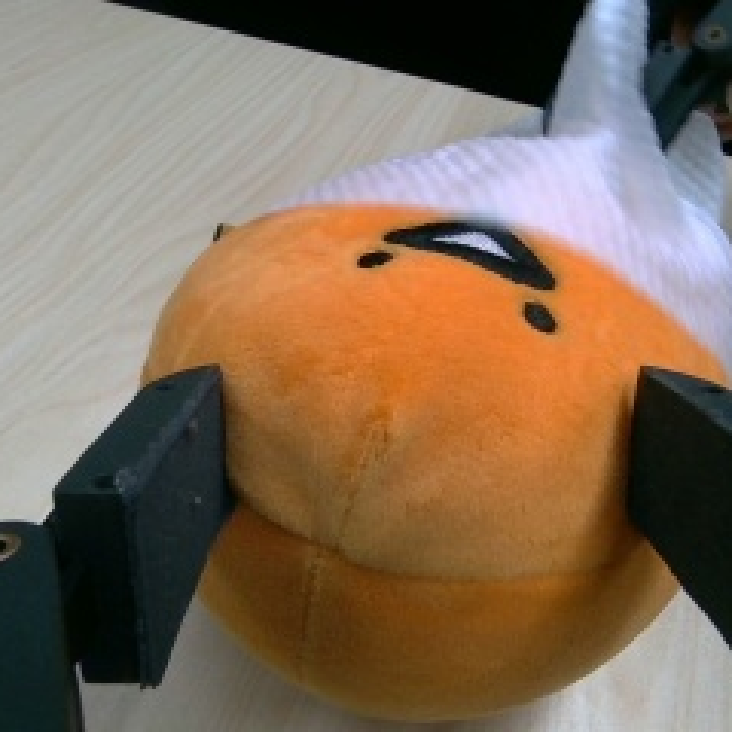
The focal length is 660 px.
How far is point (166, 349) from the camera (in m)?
0.111
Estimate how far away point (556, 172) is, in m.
0.144
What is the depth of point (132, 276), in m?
0.255
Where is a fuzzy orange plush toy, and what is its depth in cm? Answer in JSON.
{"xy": [410, 459], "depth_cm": 8.7}
